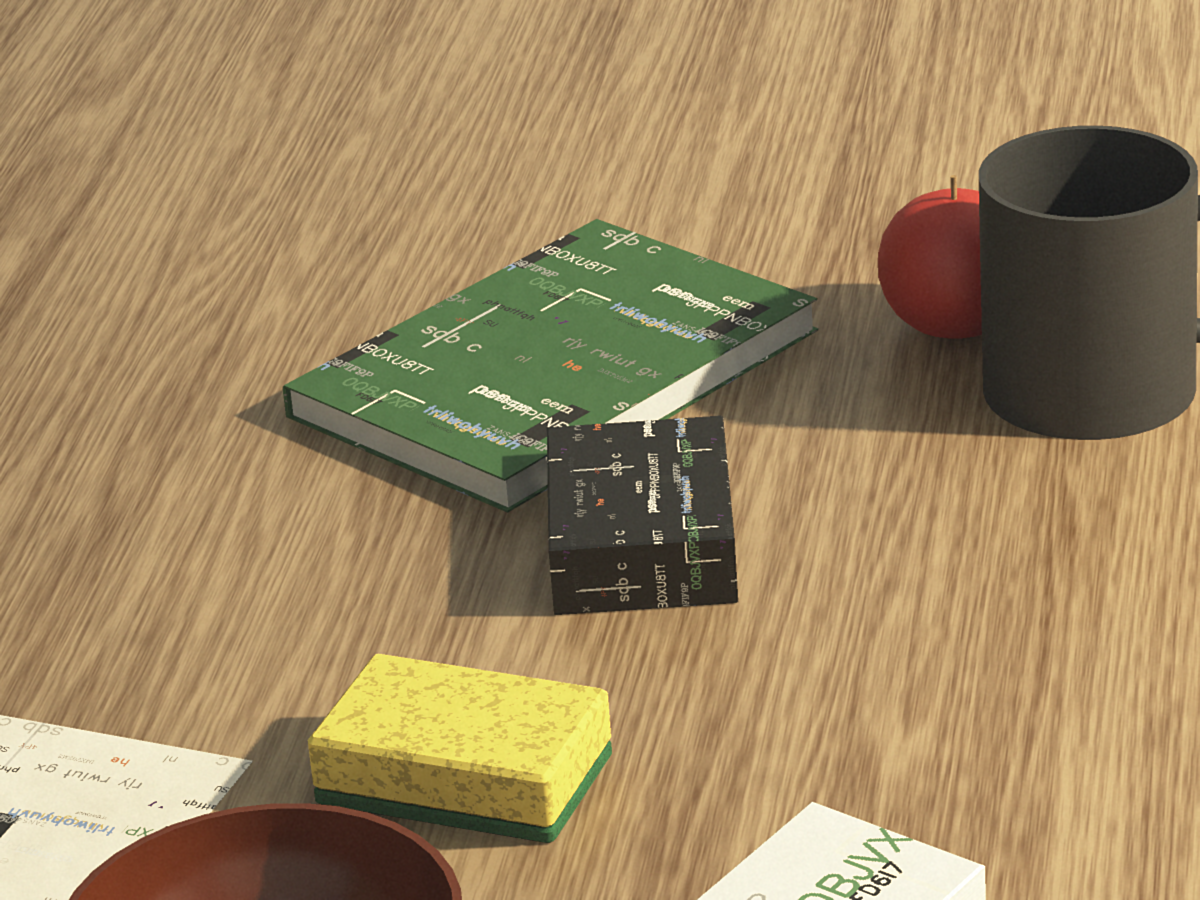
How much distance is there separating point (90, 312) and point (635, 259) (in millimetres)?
238

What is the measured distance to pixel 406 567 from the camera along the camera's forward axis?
1.514 meters

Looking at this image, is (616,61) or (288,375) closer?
(288,375)

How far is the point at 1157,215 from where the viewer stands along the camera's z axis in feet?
4.992

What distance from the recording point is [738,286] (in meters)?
1.664

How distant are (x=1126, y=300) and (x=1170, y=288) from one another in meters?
0.021

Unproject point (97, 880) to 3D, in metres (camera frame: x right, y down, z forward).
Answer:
(-0.161, 0.138, 1.270)

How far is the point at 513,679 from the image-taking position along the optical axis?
1389 millimetres

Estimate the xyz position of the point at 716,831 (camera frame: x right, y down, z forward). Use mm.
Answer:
(40, 130, 1349)

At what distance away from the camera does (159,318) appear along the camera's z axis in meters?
1.708

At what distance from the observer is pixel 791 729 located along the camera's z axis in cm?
140.0

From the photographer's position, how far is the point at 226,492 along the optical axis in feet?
5.161

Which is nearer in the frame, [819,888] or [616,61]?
[819,888]

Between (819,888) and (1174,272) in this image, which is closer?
(819,888)

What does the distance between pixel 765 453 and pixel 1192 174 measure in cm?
20.0

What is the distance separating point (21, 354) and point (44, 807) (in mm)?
345

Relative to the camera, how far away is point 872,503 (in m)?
1.532
